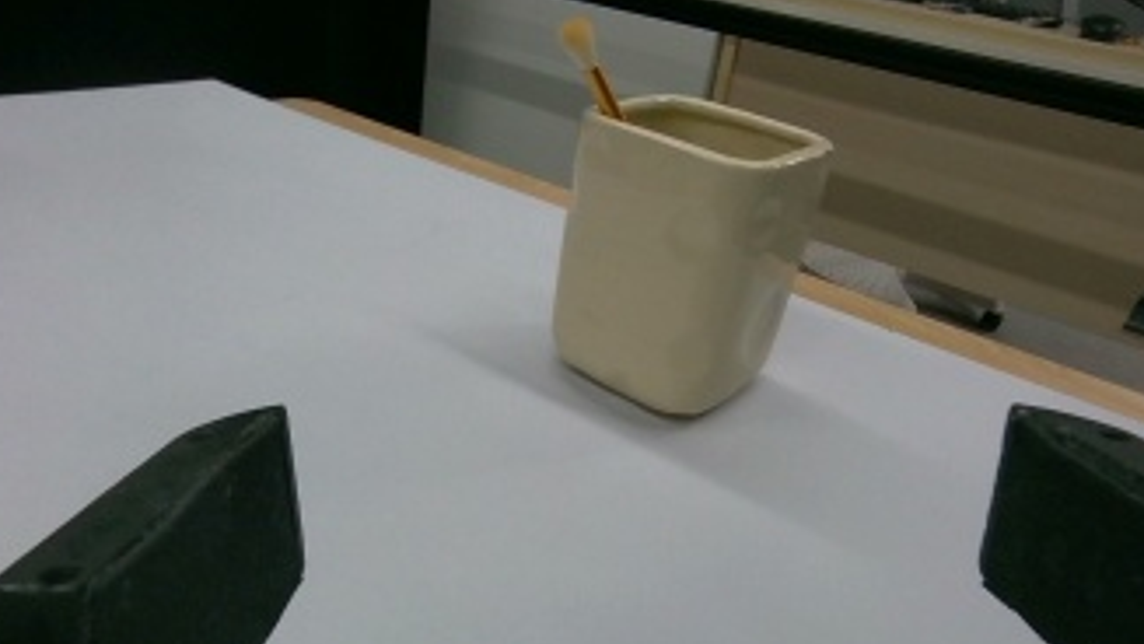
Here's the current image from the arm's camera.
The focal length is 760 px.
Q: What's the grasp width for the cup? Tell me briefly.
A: 9.2 cm
